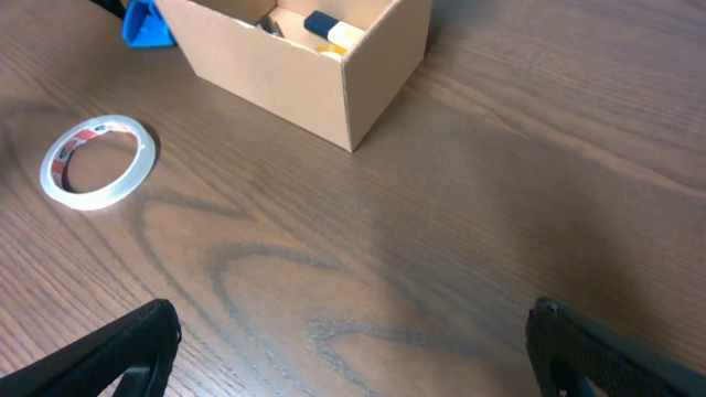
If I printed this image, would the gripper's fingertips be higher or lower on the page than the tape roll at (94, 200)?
lower
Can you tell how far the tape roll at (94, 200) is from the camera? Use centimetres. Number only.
29.7
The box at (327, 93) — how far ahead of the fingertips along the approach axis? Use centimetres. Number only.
19.4
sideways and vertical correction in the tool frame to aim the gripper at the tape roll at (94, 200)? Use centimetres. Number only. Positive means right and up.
(-21.5, -5.5)
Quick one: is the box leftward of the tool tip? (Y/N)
Y
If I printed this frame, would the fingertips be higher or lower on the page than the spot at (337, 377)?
higher
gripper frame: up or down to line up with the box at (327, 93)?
up
